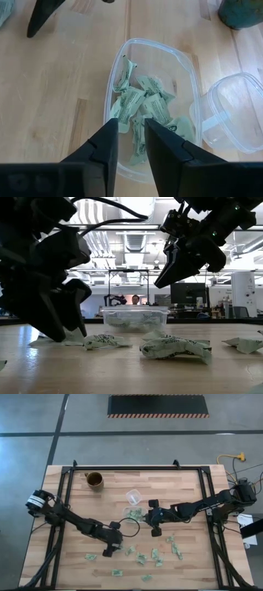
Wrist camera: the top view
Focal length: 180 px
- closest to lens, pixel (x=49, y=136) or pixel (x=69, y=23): Pixel (x=49, y=136).
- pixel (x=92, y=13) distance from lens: 0.252 metres.
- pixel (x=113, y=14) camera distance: 0.266 metres.
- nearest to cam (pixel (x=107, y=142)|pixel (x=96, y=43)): Pixel (x=107, y=142).
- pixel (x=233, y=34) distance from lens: 0.360 metres.
